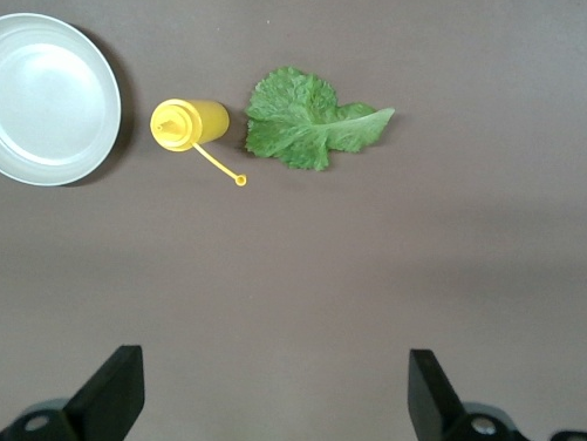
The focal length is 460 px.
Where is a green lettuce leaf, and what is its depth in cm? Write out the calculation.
Location: (298, 122)
Endpoints: (250, 100), (362, 148)
Size in the image = √((362 - 250)² + (148 - 100)²) = 122 px
Physical size ≈ 14.1 cm
Depth = focal length · physical size / size in the image = 460 · 14.1 / 122 = 53.2 cm
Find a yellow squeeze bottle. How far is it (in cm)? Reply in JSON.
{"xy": [183, 124], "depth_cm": 40.1}
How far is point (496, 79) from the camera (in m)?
0.532
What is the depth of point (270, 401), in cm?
63.0
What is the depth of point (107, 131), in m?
0.541
